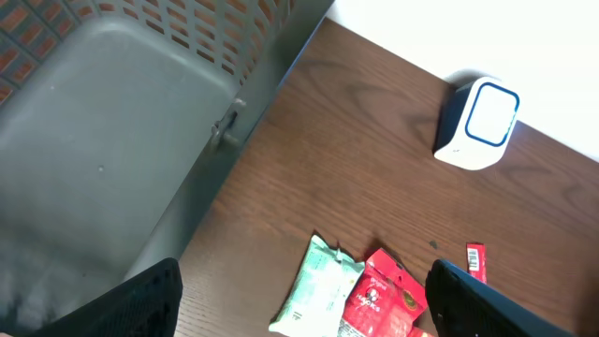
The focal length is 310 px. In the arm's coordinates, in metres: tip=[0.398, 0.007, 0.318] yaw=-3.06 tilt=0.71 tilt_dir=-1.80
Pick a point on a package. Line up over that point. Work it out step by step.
Package: at (329, 272)
Spot straight below the gripper: (238, 243)
Error right in the image ≈ 0.118 m
Error up in the image ≈ -0.036 m
Image right, in the arm's axes = (cos(yaw), sin(yaw)) = (cos(-3.06), sin(-3.06)) = (-0.997, -0.082)
Image up, in the arm's axes = (-sin(yaw), cos(yaw)) = (0.082, -0.997)
Move = error right · image right + error up · image up = 0.118 · (-0.997, -0.082) + (-0.036) · (0.082, -0.997) = (-0.121, 0.026) m
New position = tip + move = (0.398, 0.007) + (-0.121, 0.026) = (0.277, 0.033) m
Distance to move = √((-0.121)² + 0.026²) = 0.124 m
Lined up already (within 0.02 m)? 0.124 ≥ 0.02, so no
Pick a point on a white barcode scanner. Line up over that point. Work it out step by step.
White barcode scanner: at (477, 123)
Spot straight below the gripper: (238, 243)
Error right in the image ≈ 0.332 m
Error up in the image ≈ 0.174 m
Image right, in the arm's axes = (cos(yaw), sin(yaw)) = (cos(-3.06), sin(-3.06)) = (-0.997, -0.082)
Image up, in the arm's axes = (-sin(yaw), cos(yaw)) = (0.082, -0.997)
Move = error right · image right + error up · image up = 0.332 · (-0.997, -0.082) + 0.174 · (0.082, -0.997) = (-0.317, -0.201) m
New position = tip + move = (0.398, 0.007) + (-0.317, -0.201) = (0.081, -0.194) m
Distance to move = √((-0.317)² + (-0.201)²) = 0.375 m
Lined up already (within 0.02 m)? 0.375 ≥ 0.02, so no
